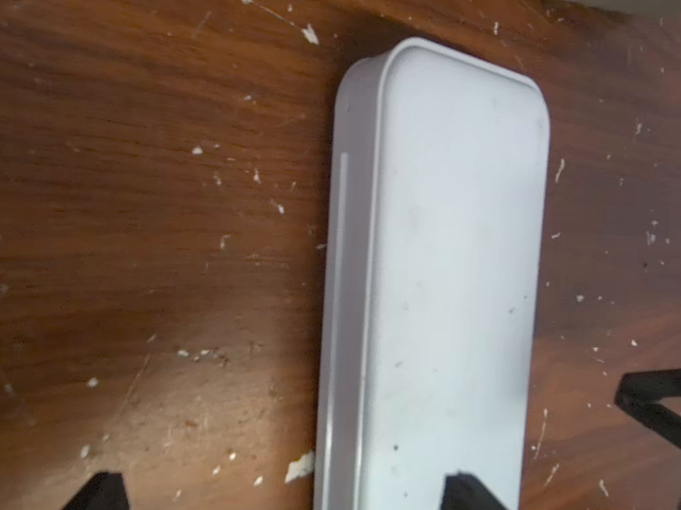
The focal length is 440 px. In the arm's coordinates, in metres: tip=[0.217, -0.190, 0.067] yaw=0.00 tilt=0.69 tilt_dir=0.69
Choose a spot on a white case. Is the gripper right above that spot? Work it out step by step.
White case: at (441, 121)
Going straight down, the gripper lands at: (201, 391)
Offset right in the image ~ 0.067 m
Offset up in the image ~ 0.078 m
Image right, in the arm's axes = (cos(yaw), sin(yaw)) = (cos(0.00), sin(0.00)) = (1.000, 0.000)
Image up, in the arm's axes = (-sin(yaw), cos(yaw)) = (0.000, 1.000)
Move = offset right * image right + offset up * image up = 0.067 * (1.000, 0.000) + 0.078 * (0.000, 1.000) = (0.067, 0.078) m
New position = tip + move = (0.217, -0.190) + (0.067, 0.078) = (0.284, -0.112) m
Distance to move = sqrt(0.067**2 + 0.078**2) = 0.103 m
Lined up (within 0.02 m)? 0.103 >= 0.02, so no
